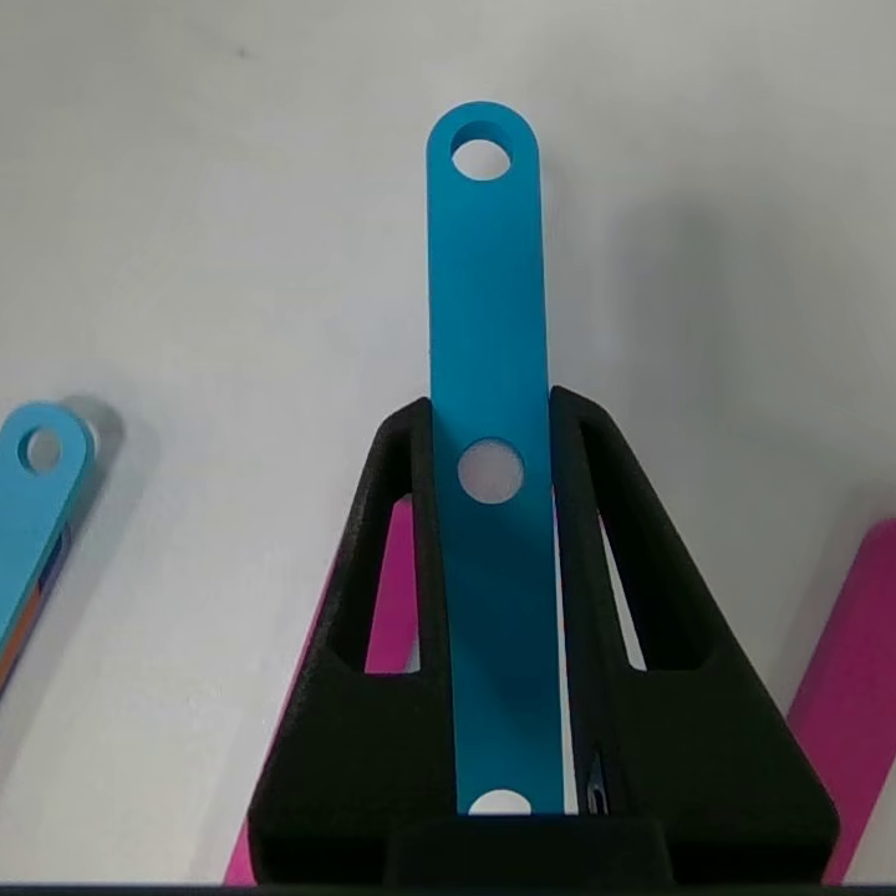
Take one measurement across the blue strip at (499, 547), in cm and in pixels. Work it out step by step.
Physical span ≈ 10.9 cm
Opposite edges: (475, 102), (512, 788)
Apparent span = √((512 - 475)² + (788 - 102)²) = 687 px
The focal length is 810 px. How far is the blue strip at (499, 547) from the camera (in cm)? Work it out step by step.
Distance = focal length × physical span / apparent span = 810 × 10.9 / 687 = 12.9 cm
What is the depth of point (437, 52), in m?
0.18
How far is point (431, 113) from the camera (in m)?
0.18
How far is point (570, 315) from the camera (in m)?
0.17
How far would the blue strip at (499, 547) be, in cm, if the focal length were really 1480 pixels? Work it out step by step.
Distance = focal length × physical span / apparent span = 1480 × 10.9 / 687 = 23.5 cm
